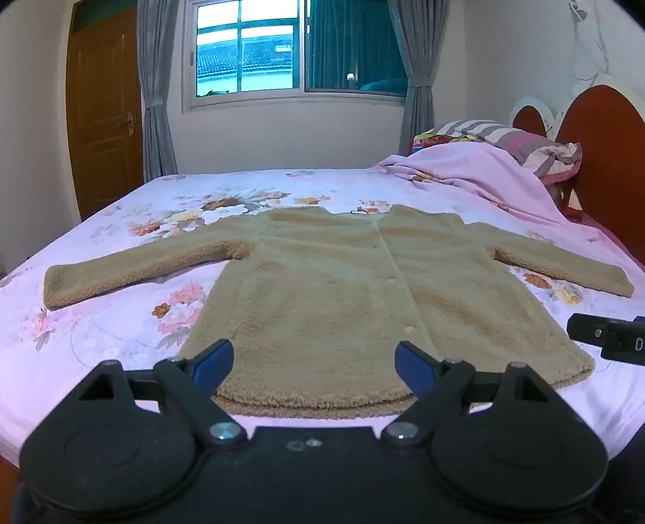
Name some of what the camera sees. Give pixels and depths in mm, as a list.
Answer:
- pink floral sheet [121, 323]: 308 mm
- tan fleece button-front jacket [347, 298]: 349 mm

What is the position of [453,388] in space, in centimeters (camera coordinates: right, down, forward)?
(4.1, 3.3, 7.9)

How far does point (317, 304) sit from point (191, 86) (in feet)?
6.95

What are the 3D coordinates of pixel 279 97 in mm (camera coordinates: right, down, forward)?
(-247, -1209, 1778)

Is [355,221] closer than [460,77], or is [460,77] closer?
[355,221]

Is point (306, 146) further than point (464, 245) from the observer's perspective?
Yes

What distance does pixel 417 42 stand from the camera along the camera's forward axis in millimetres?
1486

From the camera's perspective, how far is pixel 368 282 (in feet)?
1.25

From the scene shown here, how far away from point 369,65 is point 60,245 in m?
2.08

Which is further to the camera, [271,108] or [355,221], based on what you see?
[271,108]

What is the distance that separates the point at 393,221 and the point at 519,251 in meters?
0.28

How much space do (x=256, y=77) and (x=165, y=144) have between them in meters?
0.78

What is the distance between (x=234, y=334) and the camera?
283 millimetres

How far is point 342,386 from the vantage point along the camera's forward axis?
23.7 centimetres

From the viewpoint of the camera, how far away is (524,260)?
48.7cm

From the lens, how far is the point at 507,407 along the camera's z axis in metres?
0.06

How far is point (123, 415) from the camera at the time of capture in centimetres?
5.7

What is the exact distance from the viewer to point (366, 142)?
1.91m
